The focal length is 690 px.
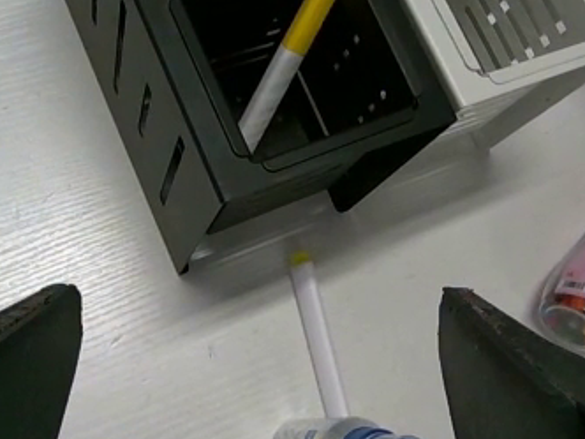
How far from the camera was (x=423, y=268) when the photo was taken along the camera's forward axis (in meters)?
0.407

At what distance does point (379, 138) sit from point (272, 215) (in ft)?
0.423

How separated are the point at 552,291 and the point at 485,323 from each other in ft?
0.996

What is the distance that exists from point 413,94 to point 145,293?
0.171 m

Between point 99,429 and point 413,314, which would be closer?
point 99,429

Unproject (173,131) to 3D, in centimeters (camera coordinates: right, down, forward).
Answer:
(-4.7, -3.5, 27.3)

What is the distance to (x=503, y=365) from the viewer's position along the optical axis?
0.346 feet

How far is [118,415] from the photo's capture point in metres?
0.338

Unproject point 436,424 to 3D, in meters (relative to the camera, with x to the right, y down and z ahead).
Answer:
(0.079, 0.113, 0.382)

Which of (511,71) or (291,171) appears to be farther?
(511,71)

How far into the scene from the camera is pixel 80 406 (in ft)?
1.095

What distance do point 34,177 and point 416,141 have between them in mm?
197

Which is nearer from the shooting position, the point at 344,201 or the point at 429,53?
the point at 429,53

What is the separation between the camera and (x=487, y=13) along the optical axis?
0.386m

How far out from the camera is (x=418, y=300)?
400 millimetres

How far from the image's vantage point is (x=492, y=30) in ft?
1.271

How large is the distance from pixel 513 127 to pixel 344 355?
0.553 ft

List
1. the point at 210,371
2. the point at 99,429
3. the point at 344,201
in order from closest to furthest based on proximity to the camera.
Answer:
the point at 99,429 → the point at 210,371 → the point at 344,201

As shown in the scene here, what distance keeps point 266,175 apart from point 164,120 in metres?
0.054

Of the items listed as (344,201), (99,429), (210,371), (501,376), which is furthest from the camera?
(344,201)

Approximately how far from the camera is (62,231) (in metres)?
0.355

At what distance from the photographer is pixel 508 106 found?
365 millimetres

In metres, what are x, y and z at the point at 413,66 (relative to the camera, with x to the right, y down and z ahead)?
(0.050, -0.063, 0.285)
